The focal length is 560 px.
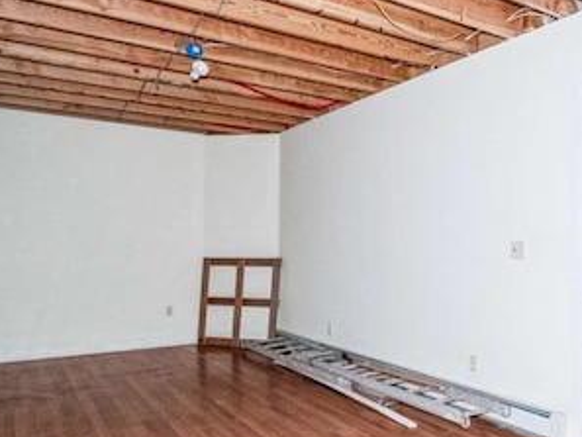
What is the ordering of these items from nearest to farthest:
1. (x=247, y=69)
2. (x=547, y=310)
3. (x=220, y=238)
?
(x=547, y=310), (x=247, y=69), (x=220, y=238)

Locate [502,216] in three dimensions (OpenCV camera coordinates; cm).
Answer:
(137, -2, 342)

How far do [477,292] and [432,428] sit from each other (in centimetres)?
96

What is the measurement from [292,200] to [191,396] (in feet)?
8.74

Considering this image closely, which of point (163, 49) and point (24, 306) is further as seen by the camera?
point (24, 306)

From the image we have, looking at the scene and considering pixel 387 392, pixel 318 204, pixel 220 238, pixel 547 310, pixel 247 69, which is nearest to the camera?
pixel 547 310

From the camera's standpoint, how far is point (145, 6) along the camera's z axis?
12.5 feet

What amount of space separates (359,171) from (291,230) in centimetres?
162

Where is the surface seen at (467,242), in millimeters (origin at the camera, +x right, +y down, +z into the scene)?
(1240, 161, 3731)

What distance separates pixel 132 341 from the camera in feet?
22.2

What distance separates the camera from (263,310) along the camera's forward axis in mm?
6826

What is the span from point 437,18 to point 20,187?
472 centimetres

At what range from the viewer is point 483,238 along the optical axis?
3.59 metres

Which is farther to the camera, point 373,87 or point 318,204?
point 318,204

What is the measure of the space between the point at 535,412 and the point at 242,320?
4313 millimetres

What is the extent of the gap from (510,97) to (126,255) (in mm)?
4825

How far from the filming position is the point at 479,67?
3715 millimetres

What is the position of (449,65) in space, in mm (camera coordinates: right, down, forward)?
(1173, -1103, 4034)

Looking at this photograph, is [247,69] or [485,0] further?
[247,69]

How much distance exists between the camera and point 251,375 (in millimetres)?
5222

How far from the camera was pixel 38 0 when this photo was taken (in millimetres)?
3647

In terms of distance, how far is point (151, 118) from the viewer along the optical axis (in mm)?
6618

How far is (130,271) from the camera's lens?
683cm
